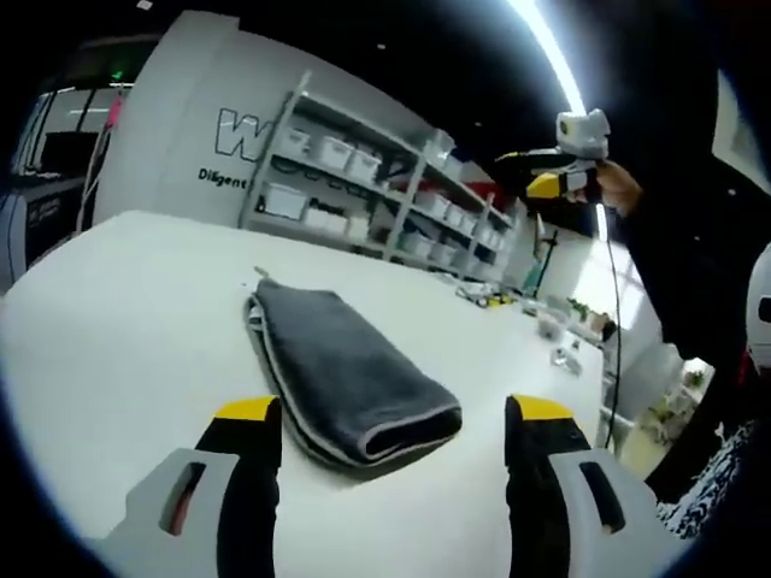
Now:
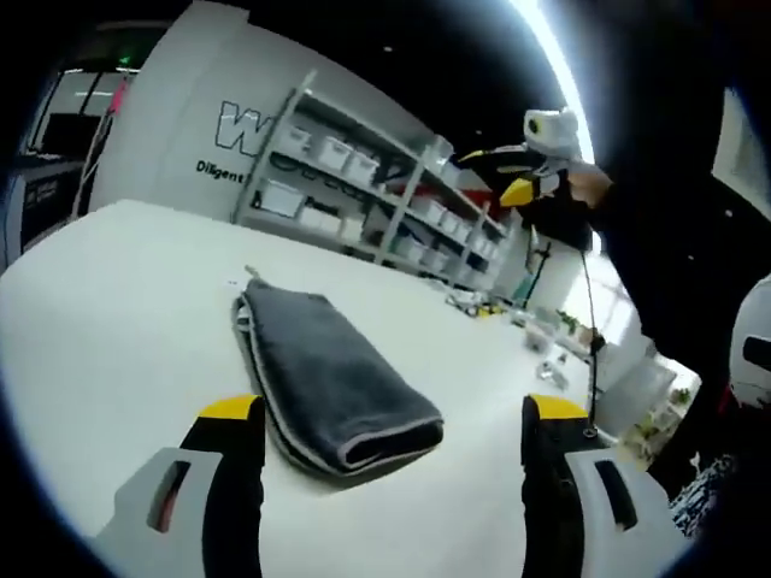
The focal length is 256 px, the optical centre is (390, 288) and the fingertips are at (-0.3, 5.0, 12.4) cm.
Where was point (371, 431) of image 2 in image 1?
[390, 421]
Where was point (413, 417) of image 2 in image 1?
[432, 405]
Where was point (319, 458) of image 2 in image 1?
[338, 449]
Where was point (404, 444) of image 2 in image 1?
[424, 433]
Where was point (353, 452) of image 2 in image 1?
[373, 442]
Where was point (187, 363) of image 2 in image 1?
[200, 363]
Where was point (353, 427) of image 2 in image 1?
[372, 418]
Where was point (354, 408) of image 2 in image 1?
[372, 399]
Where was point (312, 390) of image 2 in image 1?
[329, 383]
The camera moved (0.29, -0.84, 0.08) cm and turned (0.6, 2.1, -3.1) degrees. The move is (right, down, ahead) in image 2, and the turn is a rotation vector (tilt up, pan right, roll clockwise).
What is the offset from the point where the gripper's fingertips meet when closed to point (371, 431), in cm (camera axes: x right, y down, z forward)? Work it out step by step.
Same point in image 1: (390, 421)
Lens distortion: too large to triangulate
Depth ≈ 19.0 cm
Right of the camera ≈ -1.6 cm
Down from the camera ≈ 12.0 cm
Offset = (right, down, depth) − fingertips = (-1.6, 12.0, 19.0) − (-0.3, 5.0, 12.4) = (-1.3, 7.0, 6.6) cm
Is that point where the fingertips would close? no
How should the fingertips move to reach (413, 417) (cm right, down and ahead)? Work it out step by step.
Same point in image 1: (432, 405)
Lens distortion: small
Without the rotation = (432, 405) rotated by (-0.6, -2.1, 3.1) degrees = (416, 410)
Disparity in y = 410 − 417 = -7 px, too small to triangulate
Depth ≈ 22.7 cm
Right of the camera ≈ 2.3 cm
Down from the camera ≈ 12.6 cm
Offset = (right, down, depth) − fingertips = (2.3, 12.6, 22.7) − (-0.3, 5.0, 12.4) = (2.6, 7.6, 10.3) cm
Is that point where the fingertips would close? no
